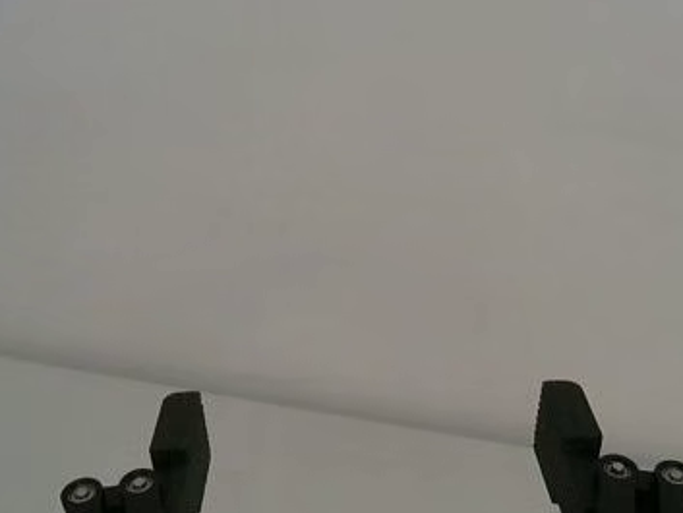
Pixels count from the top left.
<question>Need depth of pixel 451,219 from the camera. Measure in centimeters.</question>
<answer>It's roughly 40.1 centimeters from the lens.</answer>
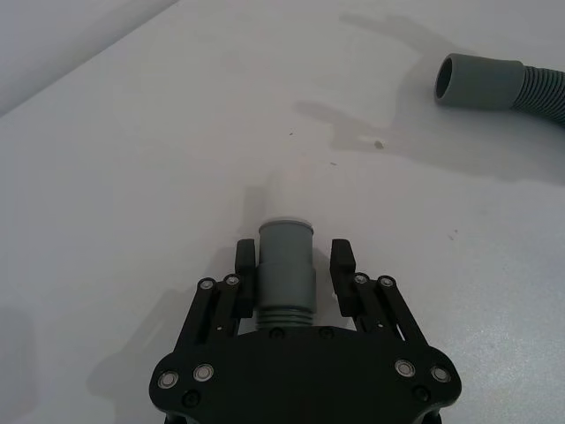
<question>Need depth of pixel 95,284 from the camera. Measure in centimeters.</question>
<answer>It's roughly 15.1 centimeters from the lens.</answer>
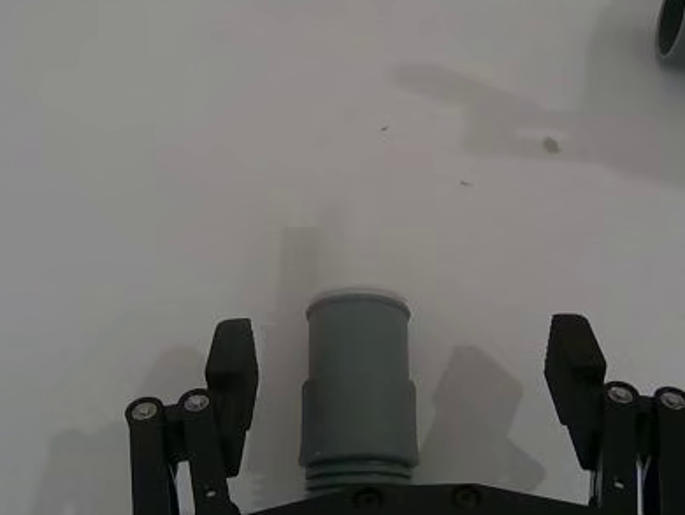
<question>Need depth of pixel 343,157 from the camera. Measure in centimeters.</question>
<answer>It's roughly 21.3 centimeters from the lens.</answer>
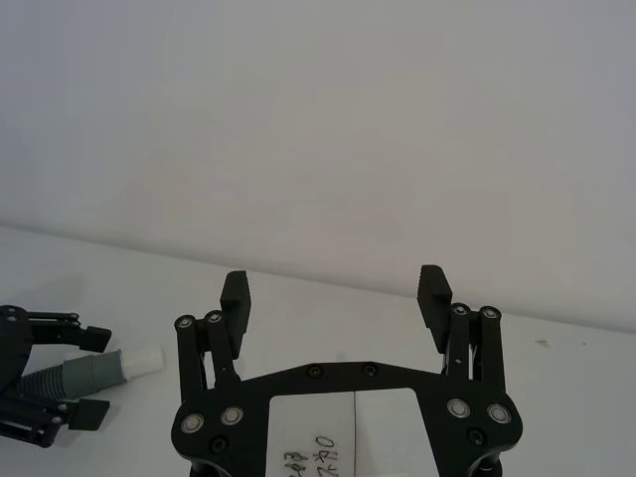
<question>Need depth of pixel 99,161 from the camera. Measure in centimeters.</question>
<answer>It's roughly 45.1 centimeters from the lens.</answer>
